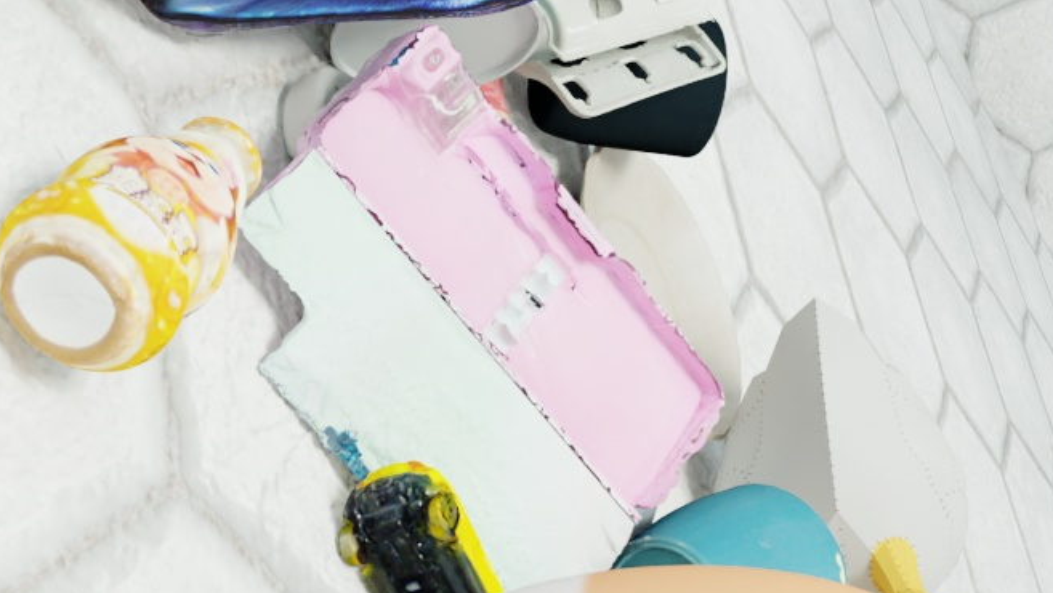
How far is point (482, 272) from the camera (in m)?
0.60
